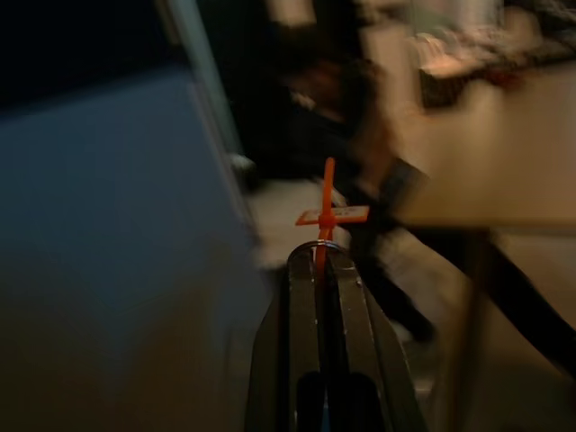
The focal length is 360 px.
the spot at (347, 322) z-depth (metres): 0.07
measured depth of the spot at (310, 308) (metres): 0.08
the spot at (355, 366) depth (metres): 0.07
